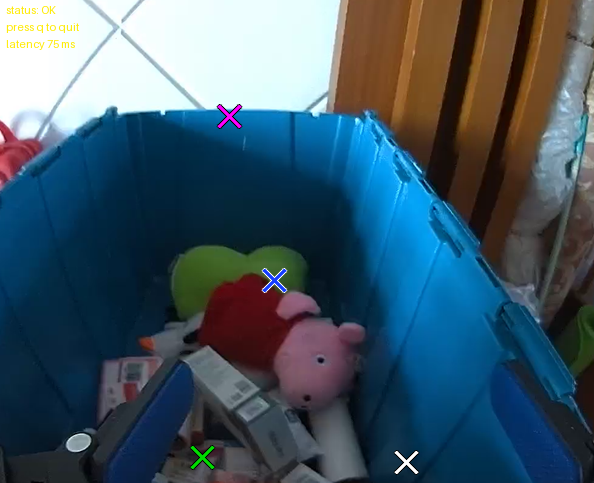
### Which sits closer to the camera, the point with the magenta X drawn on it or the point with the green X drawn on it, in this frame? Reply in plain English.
The point with the green X drawn on it is in front.

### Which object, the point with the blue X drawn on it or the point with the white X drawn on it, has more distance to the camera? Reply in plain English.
The point with the blue X drawn on it lies farther out.

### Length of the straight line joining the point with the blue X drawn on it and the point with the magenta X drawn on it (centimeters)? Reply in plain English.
Close to 24.6 centimetres.

